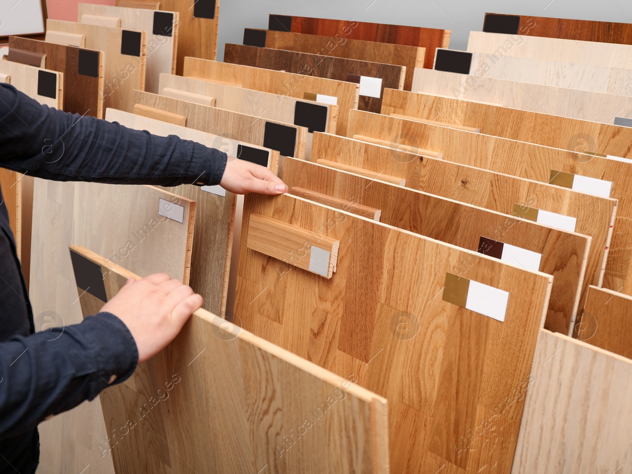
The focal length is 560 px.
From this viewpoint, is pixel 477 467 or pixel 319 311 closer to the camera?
pixel 477 467

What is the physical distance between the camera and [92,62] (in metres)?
1.86

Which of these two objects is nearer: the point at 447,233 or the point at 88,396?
the point at 88,396

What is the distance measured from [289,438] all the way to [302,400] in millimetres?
69

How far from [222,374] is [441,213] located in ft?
1.62

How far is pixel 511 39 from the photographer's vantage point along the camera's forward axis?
1.88 metres

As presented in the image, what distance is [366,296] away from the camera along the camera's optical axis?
982 mm

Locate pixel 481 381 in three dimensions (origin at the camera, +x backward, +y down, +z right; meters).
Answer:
(-0.86, 0.22, 0.25)

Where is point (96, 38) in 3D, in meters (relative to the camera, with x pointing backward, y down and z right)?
(-2.16, -0.76, -0.85)

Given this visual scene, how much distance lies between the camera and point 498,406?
85 centimetres

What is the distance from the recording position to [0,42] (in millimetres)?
3220

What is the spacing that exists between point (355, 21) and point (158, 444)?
6.40 feet

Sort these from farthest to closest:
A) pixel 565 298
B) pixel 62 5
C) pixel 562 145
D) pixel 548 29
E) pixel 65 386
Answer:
pixel 62 5 → pixel 548 29 → pixel 562 145 → pixel 565 298 → pixel 65 386

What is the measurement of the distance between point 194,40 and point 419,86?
1.07m

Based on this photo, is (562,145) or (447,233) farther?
(562,145)

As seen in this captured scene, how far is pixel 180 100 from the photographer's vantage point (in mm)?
1544

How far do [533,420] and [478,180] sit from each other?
46 cm

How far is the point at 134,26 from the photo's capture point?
7.39ft

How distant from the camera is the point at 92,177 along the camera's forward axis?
3.16 ft

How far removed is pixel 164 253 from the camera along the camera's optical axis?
1.16 m

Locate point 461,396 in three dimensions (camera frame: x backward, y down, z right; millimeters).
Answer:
(-889, 252, 230)

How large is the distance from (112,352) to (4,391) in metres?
0.10

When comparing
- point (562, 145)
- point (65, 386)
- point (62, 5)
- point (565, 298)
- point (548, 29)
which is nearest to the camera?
point (65, 386)
